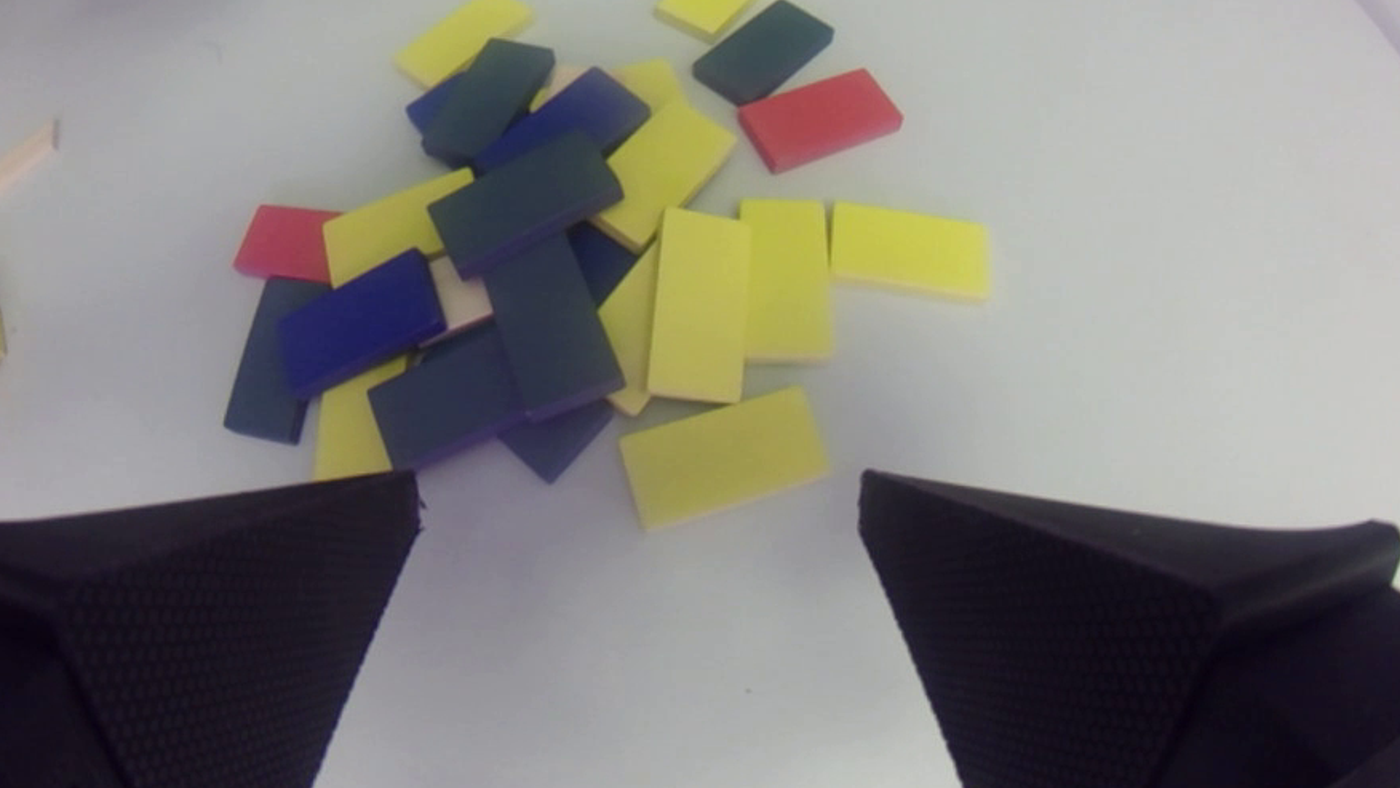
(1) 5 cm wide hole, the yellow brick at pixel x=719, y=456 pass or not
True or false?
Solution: true
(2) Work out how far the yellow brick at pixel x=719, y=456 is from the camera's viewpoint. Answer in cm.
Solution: The camera is 15.3 cm from the yellow brick at pixel x=719, y=456.
